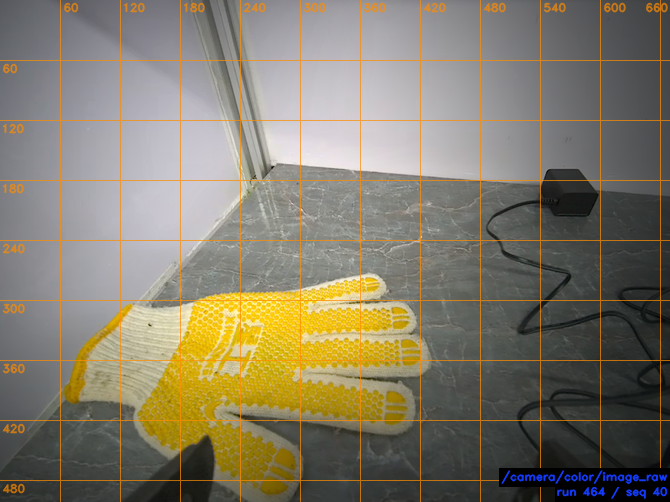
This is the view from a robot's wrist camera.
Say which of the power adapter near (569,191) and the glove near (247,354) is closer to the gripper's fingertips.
The glove sits closer.
